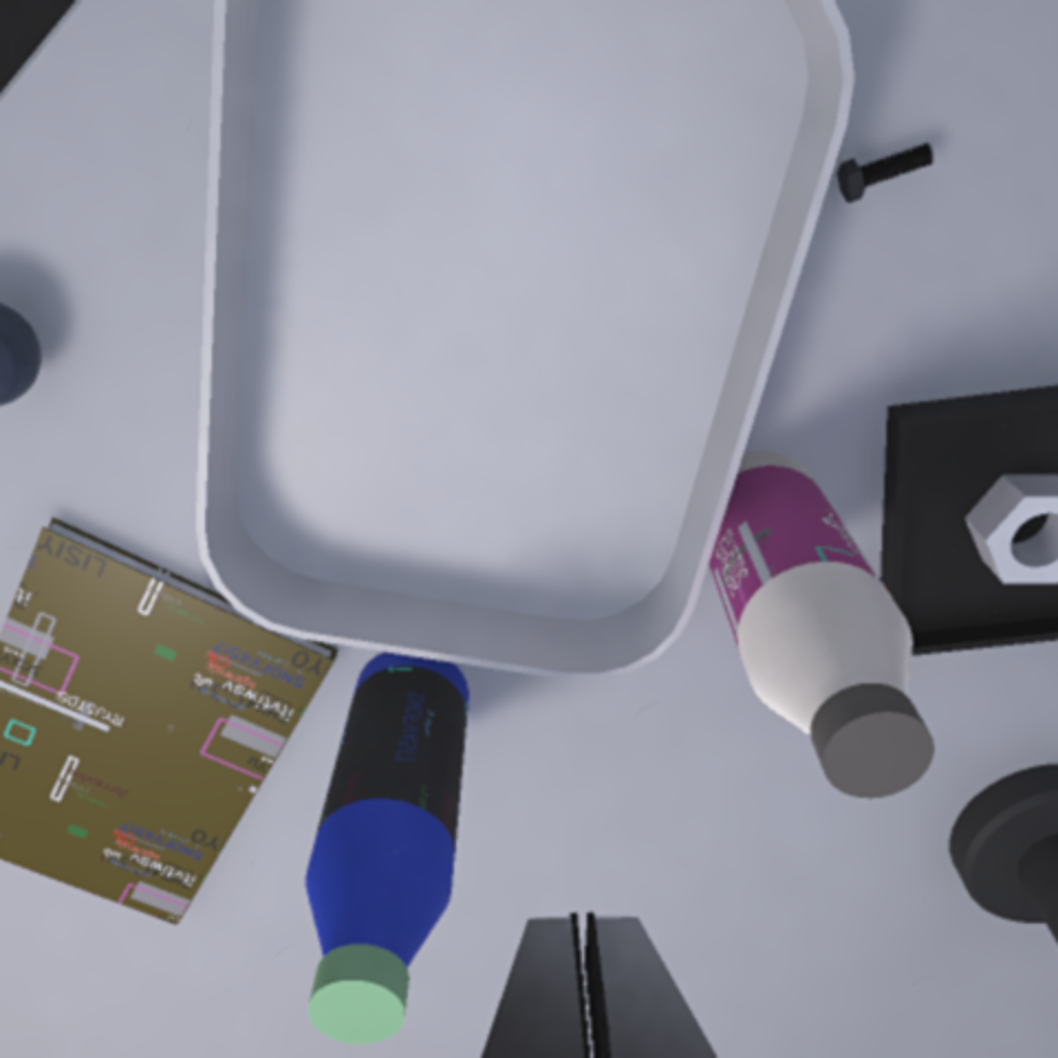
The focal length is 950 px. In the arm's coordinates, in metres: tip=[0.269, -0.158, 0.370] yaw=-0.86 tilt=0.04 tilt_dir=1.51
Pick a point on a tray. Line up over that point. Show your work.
Tray: pixel (499, 309)
Going straight down, the gripper lands at: (542, 308)
Offset right in the picture ≈ -0.016 m
Offset up in the picture ≈ -0.001 m
Picture right, in the arm's axes = (cos(yaw), sin(yaw)) = (cos(-0.86), sin(-0.86)) = (0.652, -0.758)
Picture up, in the arm's axes = (-sin(yaw), cos(yaw)) = (0.758, 0.652)
Move = offset right * picture right + offset up * picture up = -0.016 * (0.652, -0.758) + (-0.001) * (0.758, 0.652) = (-0.011, 0.011) m
Target = tip + move = (0.269, -0.158) + (-0.011, 0.011) = (0.258, -0.147) m
Distance to move = sqrt((-0.011)^2 + 0.011^2) = 0.016 m
Lined up to begin with (within 0.02 m)? 0.016 < 0.02, so yes
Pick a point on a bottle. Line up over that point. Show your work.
Bottle: pixel (818, 629)
Going straight down, the gripper lands at: (542, 308)
Offset right in the picture ≈ 0.082 m
Offset up in the picture ≈ -0.064 m
Picture right, in the arm's axes = (cos(yaw), sin(yaw)) = (cos(-0.86), sin(-0.86)) = (0.652, -0.758)
Picture up, in the arm's axes = (-sin(yaw), cos(yaw)) = (0.758, 0.652)
Move = offset right * picture right + offset up * picture up = 0.082 * (0.652, -0.758) + (-0.064) * (0.758, 0.652) = (0.005, -0.104) m
Target = tip + move = (0.269, -0.158) + (0.005, -0.104) = (0.274, -0.262) m
Distance to move = sqrt(0.005^2 + (-0.104)^2) = 0.104 m
Lined up to begin with (within 0.02 m)? 0.104 >= 0.02, so no
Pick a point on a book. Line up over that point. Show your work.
Book: pixel (122, 726)
Going straight down, the gripper lands at: (542, 308)
Offset right in the picture ≈ -0.188 m
Offset up in the picture ≈ -0.193 m
Picture right, in the arm's axes = (cos(yaw), sin(yaw)) = (cos(-0.86), sin(-0.86)) = (0.652, -0.758)
Picture up, in the arm's axes = (-sin(yaw), cos(yaw)) = (0.758, 0.652)
Move = offset right * picture right + offset up * picture up = -0.188 * (0.652, -0.758) + (-0.193) * (0.758, 0.652) = (-0.269, 0.017) m
Target = tip + move = (0.269, -0.158) + (-0.269, 0.017) = (0.000, -0.141) m
Distance to move = sqrt((-0.269)^2 + 0.017^2) = 0.270 m
Lined up to begin with (within 0.02 m)? 0.270 >= 0.02, so no
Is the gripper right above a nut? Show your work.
Nut: pixel (1045, 543)
Going straight down, the gripper lands at: (542, 308)
Offset right in the picture ≈ 0.210 m
Offset up in the picture ≈ -0.091 m
Picture right, in the arm's axes = (cos(yaw), sin(yaw)) = (cos(-0.86), sin(-0.86)) = (0.652, -0.758)
Picture up, in the arm's axes = (-sin(yaw), cos(yaw)) = (0.758, 0.652)
Move = offset right * picture right + offset up * picture up = 0.210 * (0.652, -0.758) + (-0.091) * (0.758, 0.652) = (0.068, -0.219) m
Target = tip + move = (0.269, -0.158) + (0.068, -0.219) = (0.337, -0.377) m
Distance to move = sqrt(0.068^2 + (-0.219)^2) = 0.229 m
Lined up (within 0.02 m)? 0.229 >= 0.02, so no
